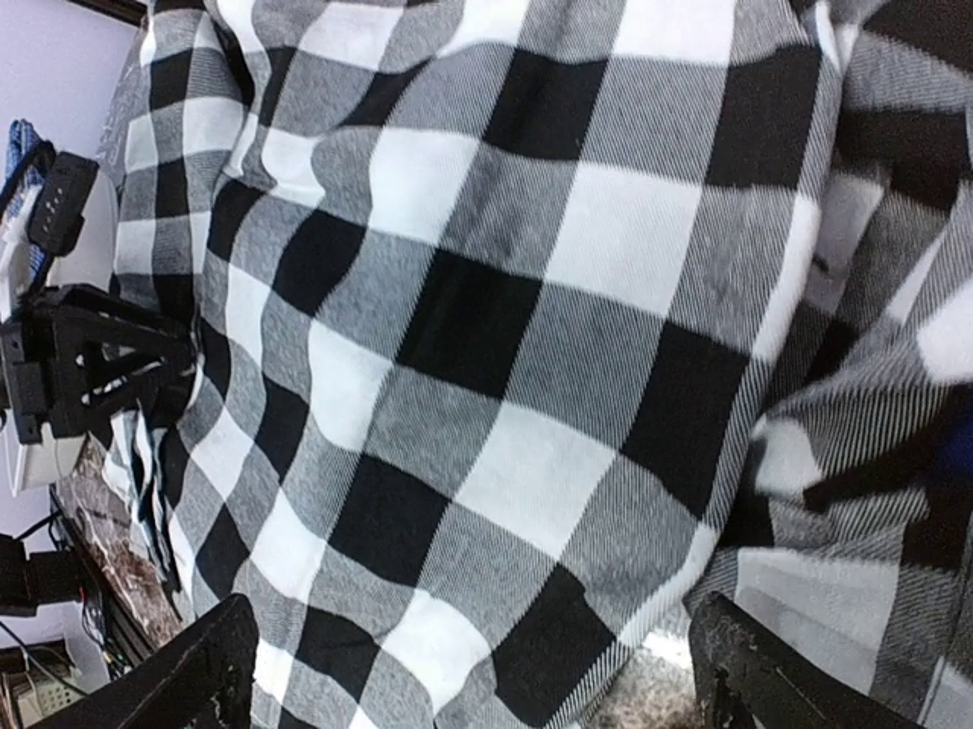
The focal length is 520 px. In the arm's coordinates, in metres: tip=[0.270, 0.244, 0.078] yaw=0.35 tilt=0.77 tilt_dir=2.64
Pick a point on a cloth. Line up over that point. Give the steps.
Cloth: at (488, 274)
Spot straight below the gripper: (581, 563)
Offset right in the picture ~ -0.029 m
Offset up in the picture ~ 0.088 m
Picture right, in the arm's axes = (cos(yaw), sin(yaw)) = (cos(0.35), sin(0.35)) = (0.939, 0.343)
Picture up, in the arm's axes = (-sin(yaw), cos(yaw)) = (-0.343, 0.939)
Move = offset right * picture right + offset up * picture up = -0.029 * (0.939, 0.343) + 0.088 * (-0.343, 0.939) = (-0.057, 0.073) m
Goal = tip + move = (0.270, 0.244) + (-0.057, 0.073) = (0.213, 0.317) m
Distance to move = sqrt((-0.057)**2 + 0.073**2) = 0.093 m
Lined up to begin with (within 0.02 m)? 0.093 >= 0.02, so no
